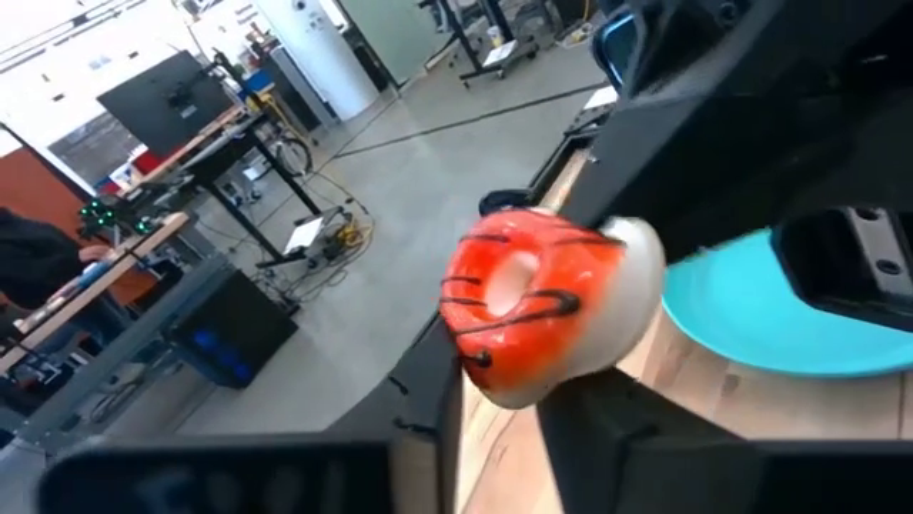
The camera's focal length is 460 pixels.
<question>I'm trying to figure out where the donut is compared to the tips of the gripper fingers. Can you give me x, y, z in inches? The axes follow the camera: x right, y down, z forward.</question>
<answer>(0.2, -0.6, -1.2)</answer>
